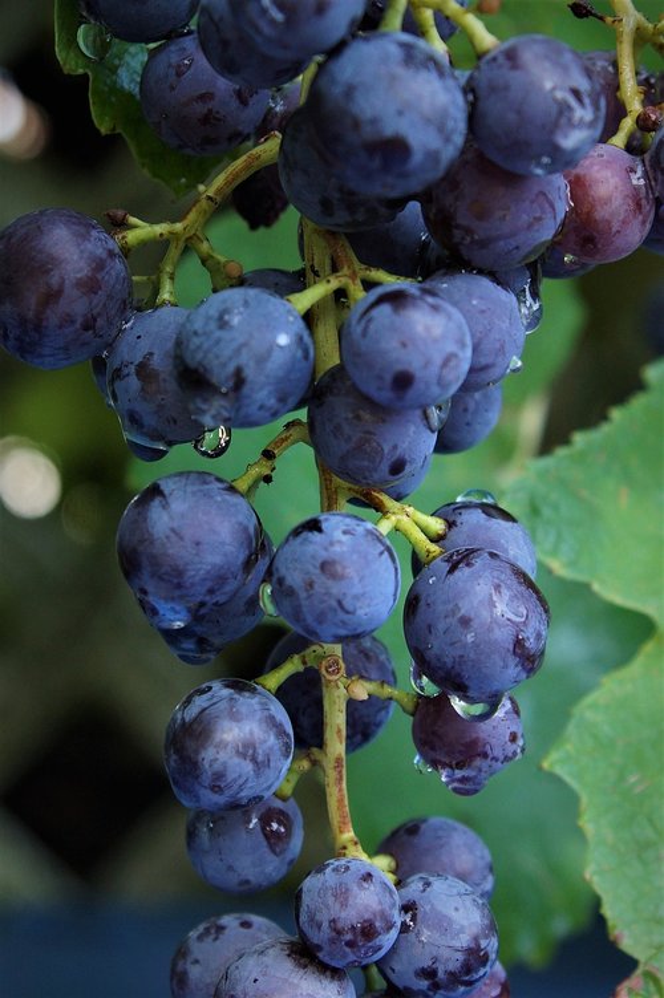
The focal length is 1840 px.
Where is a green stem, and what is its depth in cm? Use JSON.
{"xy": [271, 457], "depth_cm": 22.2}
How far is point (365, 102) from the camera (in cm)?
19.2
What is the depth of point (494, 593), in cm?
21.1
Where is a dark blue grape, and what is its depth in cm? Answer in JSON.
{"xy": [388, 114], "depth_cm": 19.2}
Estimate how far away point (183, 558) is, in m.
0.21
